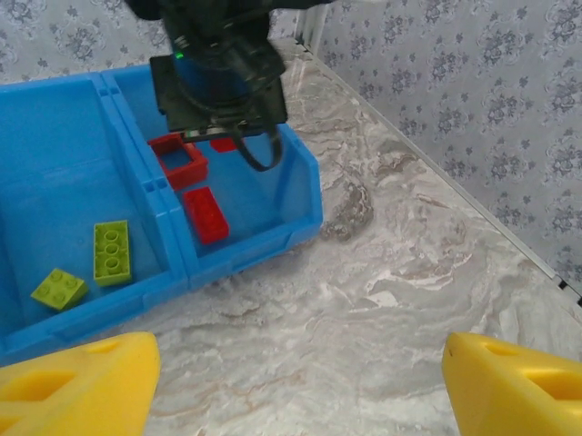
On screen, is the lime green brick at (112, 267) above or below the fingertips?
The lime green brick at (112, 267) appears above the fingertips in the shot.

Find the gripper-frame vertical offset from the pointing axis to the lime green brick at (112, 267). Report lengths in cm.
Go 12.5 cm down.

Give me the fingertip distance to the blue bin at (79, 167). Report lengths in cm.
I estimate 43.4 cm.

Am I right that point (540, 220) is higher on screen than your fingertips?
Yes.

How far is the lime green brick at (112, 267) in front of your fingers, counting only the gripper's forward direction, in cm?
22.7 cm from the fingertips.

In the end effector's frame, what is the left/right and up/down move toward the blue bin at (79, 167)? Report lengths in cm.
Shift 26.5 cm left and 5.6 cm down.

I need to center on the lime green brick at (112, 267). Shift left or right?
I'd say left.

